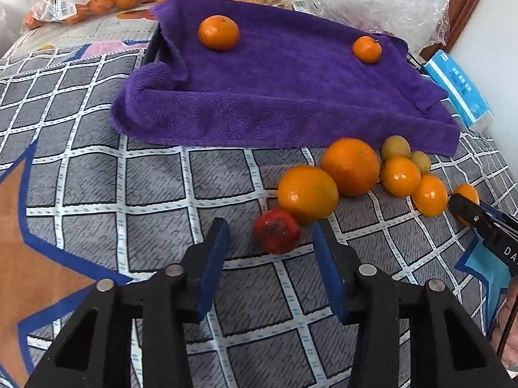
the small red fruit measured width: 2.0cm
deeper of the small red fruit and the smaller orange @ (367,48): The smaller orange
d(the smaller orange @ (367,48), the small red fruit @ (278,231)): 29.3cm
